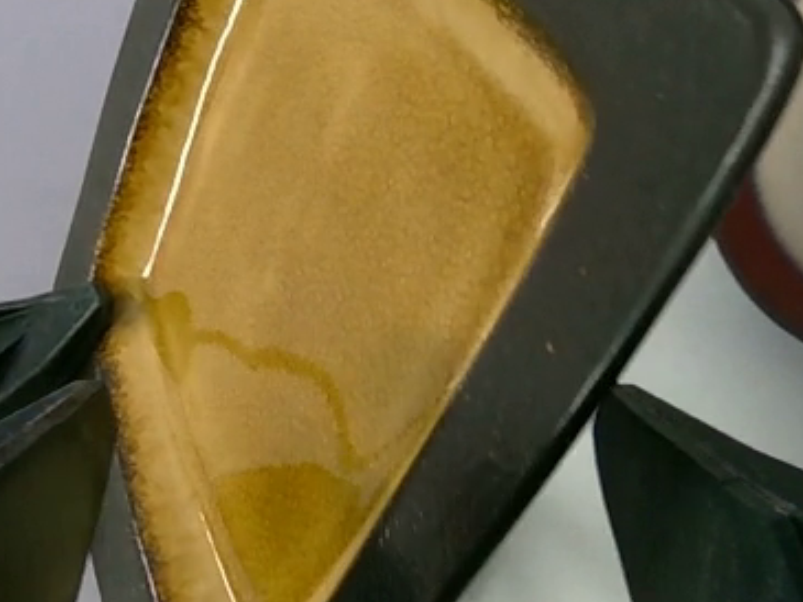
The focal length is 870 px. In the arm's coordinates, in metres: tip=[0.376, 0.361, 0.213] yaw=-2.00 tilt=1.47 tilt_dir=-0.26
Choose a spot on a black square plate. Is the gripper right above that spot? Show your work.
Black square plate: at (680, 42)
Going straight down, the gripper lands at: (397, 411)
Offset right in the picture ≈ 0.076 m
Offset up in the picture ≈ 0.019 m
Picture right, in the arm's axes = (cos(yaw), sin(yaw)) = (cos(-2.00), sin(-2.00)) = (-0.416, -0.909)
Picture up, in the arm's axes = (-sin(yaw), cos(yaw)) = (0.909, -0.416)
Move = offset right · picture right + offset up · picture up = 0.076 · (-0.416, -0.909) + 0.019 · (0.909, -0.416) = (-0.014, -0.077) m
New position = tip + move = (0.376, 0.361) + (-0.014, -0.077) = (0.362, 0.284) m
Length of the move = √((-0.014)² + (-0.077)²) = 0.078 m
Lined up (within 0.02 m)? 0.078 ≥ 0.02, so no
